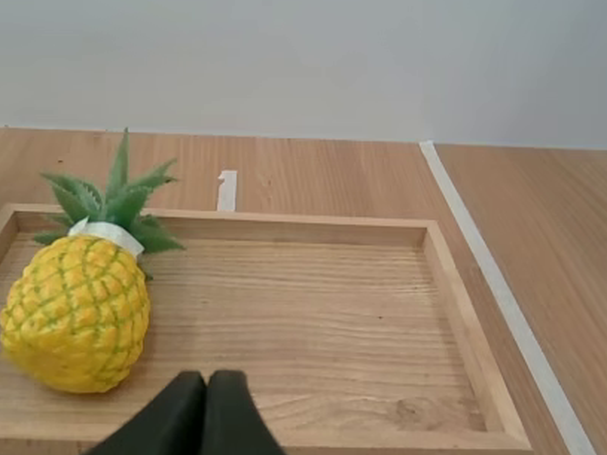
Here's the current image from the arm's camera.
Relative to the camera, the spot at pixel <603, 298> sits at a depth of 13.6 inches.
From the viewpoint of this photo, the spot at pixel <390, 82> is 18.3 inches away.
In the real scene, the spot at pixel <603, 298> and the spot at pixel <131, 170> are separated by 12.8 inches, point to point.
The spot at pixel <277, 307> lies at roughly 12.0 inches from the camera.
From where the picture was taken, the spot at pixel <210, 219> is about 13.4 inches away.
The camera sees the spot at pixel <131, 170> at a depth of 16.7 inches.
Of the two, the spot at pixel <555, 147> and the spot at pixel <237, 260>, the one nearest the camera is the spot at pixel <237, 260>.
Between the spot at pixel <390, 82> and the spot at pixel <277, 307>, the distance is 9.4 inches.
